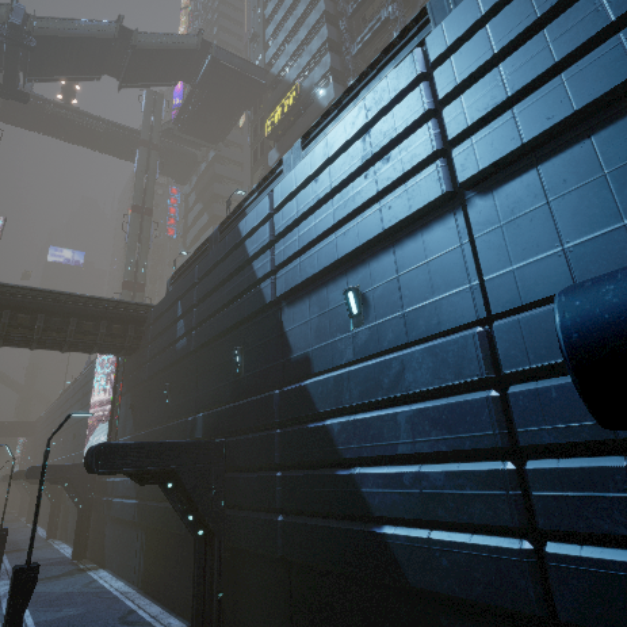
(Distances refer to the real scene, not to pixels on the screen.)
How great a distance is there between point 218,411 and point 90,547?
61.2 feet

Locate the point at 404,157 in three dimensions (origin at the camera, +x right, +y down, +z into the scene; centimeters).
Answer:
(179, -310, 834)

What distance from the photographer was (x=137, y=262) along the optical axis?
44533 millimetres

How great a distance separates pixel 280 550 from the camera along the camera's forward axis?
399 inches

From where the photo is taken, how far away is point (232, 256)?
1466 centimetres

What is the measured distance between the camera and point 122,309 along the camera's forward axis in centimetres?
2203

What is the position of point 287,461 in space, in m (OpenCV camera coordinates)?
(-0.60, 3.33, 10.28)

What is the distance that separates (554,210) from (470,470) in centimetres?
388

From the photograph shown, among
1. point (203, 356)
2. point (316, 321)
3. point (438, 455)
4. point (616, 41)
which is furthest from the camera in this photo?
point (203, 356)

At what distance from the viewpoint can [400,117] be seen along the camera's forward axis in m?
8.58

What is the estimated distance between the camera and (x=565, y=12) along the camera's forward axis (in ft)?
19.6

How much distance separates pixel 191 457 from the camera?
1232 cm

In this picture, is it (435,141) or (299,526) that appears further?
(299,526)

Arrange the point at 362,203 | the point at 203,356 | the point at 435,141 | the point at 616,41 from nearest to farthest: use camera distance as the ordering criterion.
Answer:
1. the point at 616,41
2. the point at 435,141
3. the point at 362,203
4. the point at 203,356

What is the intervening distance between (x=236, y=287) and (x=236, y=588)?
821cm

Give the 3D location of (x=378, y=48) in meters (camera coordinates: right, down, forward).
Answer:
(4.99, -20.54, 31.78)

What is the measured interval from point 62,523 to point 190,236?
3464 cm

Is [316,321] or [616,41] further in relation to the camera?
[316,321]

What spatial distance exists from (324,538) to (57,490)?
113 ft

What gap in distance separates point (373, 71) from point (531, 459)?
30.7 ft

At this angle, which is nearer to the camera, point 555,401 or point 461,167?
point 555,401

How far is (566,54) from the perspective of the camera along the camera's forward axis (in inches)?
232

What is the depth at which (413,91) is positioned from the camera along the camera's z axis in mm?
8344
